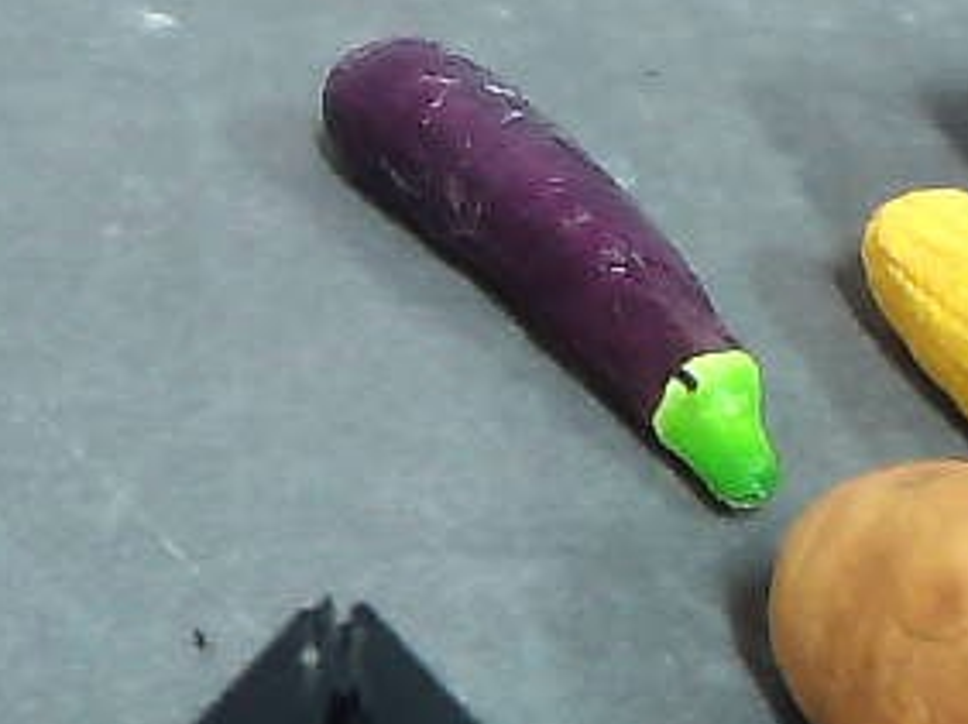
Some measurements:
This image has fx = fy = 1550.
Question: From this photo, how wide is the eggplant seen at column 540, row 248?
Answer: 3.9 cm

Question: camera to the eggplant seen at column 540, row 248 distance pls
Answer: 35.4 cm

